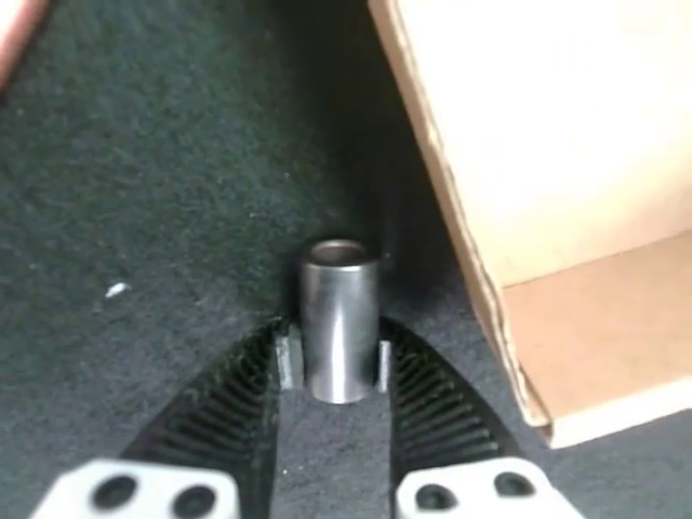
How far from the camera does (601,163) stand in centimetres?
12.3

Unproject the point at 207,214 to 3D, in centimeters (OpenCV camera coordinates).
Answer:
(-3.2, -0.9, 11.8)

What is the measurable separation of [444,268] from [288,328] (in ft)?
0.14

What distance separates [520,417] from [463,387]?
0.06m

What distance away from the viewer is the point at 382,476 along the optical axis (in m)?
0.15

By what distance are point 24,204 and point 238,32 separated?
6.3 cm

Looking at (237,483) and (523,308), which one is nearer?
(237,483)

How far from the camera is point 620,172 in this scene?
12.4 centimetres

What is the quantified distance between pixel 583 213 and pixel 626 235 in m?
0.01

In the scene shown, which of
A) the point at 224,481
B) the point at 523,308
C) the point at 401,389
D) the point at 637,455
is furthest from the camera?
the point at 637,455

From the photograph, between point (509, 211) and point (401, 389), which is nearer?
point (401, 389)

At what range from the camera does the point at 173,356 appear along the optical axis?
13.0 centimetres

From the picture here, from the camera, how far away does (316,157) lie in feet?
0.38

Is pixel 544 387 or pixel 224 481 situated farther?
pixel 544 387

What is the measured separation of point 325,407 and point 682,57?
12.6 centimetres

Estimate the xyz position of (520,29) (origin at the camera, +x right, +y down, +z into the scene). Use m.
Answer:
(0.040, -0.050, 0.111)

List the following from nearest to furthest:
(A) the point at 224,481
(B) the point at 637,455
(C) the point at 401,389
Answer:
1. (A) the point at 224,481
2. (C) the point at 401,389
3. (B) the point at 637,455

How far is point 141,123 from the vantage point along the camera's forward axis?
0.11 metres

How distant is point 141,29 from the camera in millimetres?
104

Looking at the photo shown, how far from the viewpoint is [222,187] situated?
0.382ft

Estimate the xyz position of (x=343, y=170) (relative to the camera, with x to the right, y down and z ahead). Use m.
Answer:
(0.000, -0.020, 0.117)

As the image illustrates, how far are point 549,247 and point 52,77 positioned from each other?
0.12 m

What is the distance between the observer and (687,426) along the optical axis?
0.509ft
